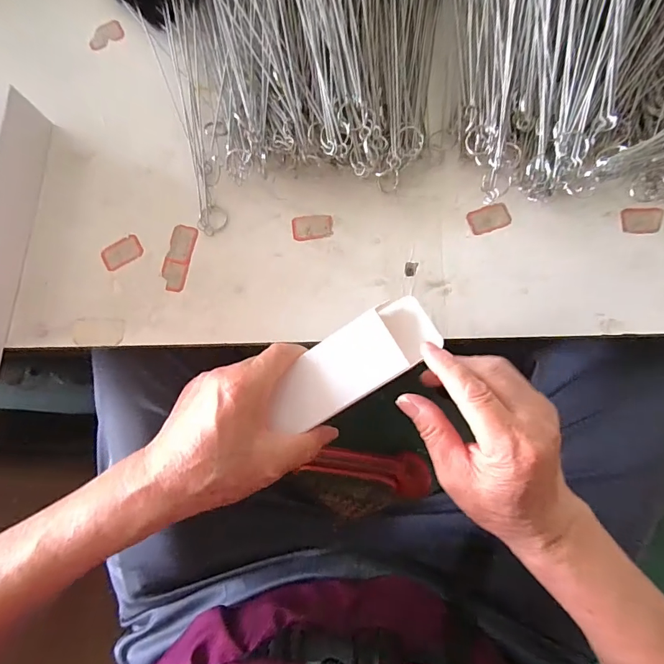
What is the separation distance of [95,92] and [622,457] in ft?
1.99

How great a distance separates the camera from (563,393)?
40.5 centimetres

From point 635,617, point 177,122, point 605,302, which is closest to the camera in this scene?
point 635,617

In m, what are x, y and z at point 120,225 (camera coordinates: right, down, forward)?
(-0.197, -0.099, 0.379)

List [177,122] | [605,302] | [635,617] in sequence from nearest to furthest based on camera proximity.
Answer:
[635,617]
[605,302]
[177,122]

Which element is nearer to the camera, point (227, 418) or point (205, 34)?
point (227, 418)

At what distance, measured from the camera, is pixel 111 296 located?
0.37 metres

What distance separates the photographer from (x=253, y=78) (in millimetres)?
358

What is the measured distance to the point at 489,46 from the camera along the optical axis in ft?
1.16

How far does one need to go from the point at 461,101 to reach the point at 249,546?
17.96 inches

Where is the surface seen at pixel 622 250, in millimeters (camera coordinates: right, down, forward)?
(252, -71, 353)

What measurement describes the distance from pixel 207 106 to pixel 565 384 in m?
0.44

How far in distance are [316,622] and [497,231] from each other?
0.35 metres

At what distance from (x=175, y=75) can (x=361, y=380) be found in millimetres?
337

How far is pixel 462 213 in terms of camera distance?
36.5 centimetres

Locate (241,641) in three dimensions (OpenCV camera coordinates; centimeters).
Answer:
(-6.7, 22.9, 30.1)

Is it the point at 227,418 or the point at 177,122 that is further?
the point at 177,122

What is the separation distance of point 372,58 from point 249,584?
46.9cm

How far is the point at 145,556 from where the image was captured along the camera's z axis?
37.4 cm

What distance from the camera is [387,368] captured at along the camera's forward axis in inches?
11.48

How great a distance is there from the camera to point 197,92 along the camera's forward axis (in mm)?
379

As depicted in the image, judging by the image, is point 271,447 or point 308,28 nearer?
point 271,447

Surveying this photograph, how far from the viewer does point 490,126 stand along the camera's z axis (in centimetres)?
34.6
